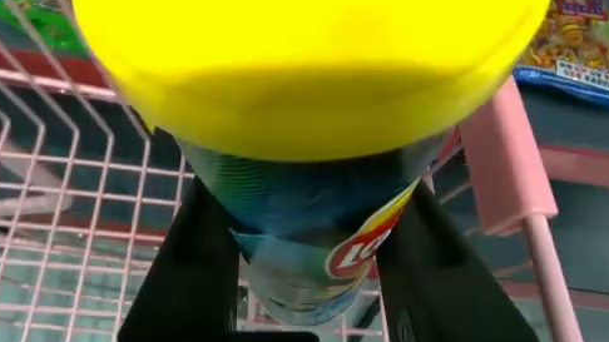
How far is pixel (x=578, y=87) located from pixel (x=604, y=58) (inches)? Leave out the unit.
2.4
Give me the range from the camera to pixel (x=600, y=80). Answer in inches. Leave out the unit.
17.9
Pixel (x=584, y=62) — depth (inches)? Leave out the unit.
18.1
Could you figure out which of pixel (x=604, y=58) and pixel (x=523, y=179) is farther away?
pixel (x=604, y=58)
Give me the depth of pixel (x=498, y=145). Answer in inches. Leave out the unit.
6.5
